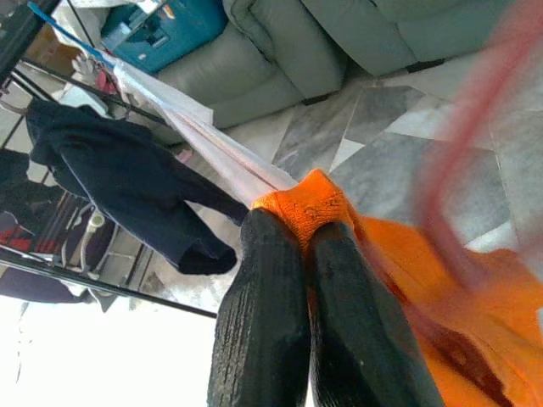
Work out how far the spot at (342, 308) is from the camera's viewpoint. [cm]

6.0cm

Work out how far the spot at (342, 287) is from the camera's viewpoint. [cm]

6.3cm

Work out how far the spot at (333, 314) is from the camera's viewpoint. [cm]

6.0cm

